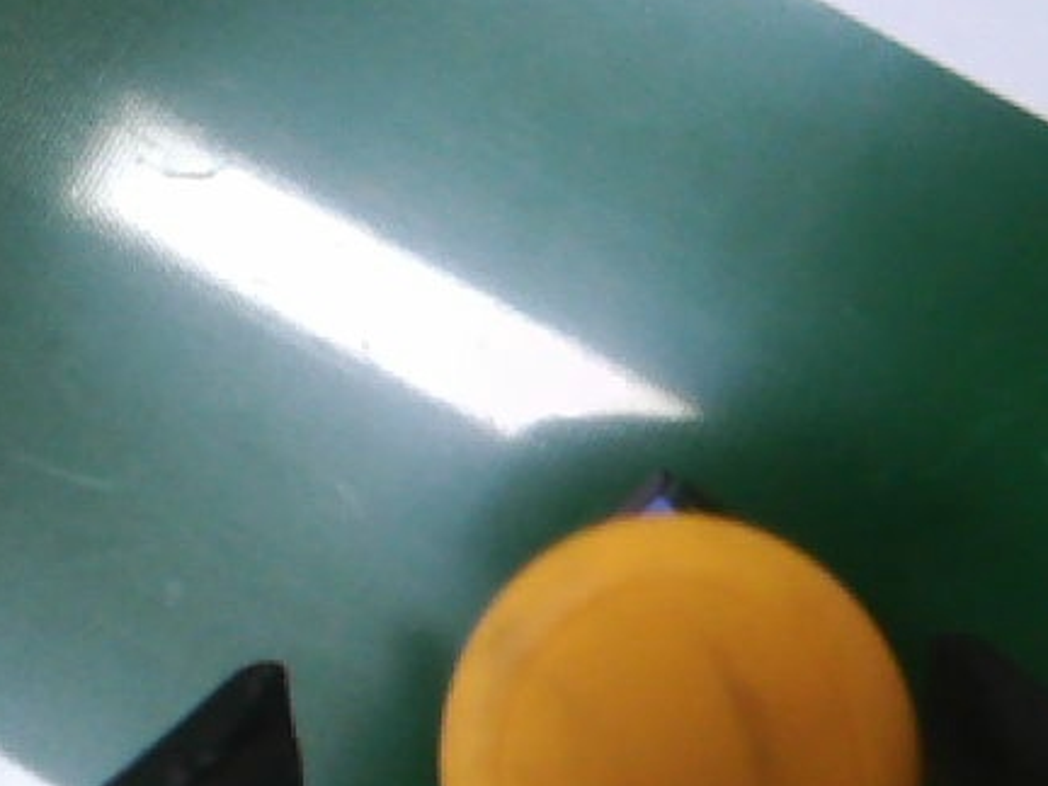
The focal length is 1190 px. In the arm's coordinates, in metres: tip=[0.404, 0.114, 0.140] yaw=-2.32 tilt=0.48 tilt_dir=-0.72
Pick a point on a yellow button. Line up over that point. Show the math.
Yellow button: at (680, 748)
Where the gripper would land: (629, 746)
Gap right in the image ≈ 0.004 m
Gap up in the image ≈ 0.001 m
Image right, in the arm's axes = (cos(yaw), sin(yaw)) = (cos(-2.32), sin(-2.32)) = (-0.681, -0.732)
Image up, in the arm's axes = (-sin(yaw), cos(yaw)) = (0.732, -0.681)
Move = gap right · image right + gap up · image up = 0.004 · (-0.681, -0.732) + 0.001 · (0.732, -0.681) = (-0.002, -0.004) m
Goal = tip + move = (0.404, 0.114) + (-0.002, -0.004) = (0.402, 0.110) m
Length of the move = √((-0.002)² + (-0.004)²) = 0.004 m
Lined up to begin with (within 0.02 m)? 0.004 < 0.02, so yes
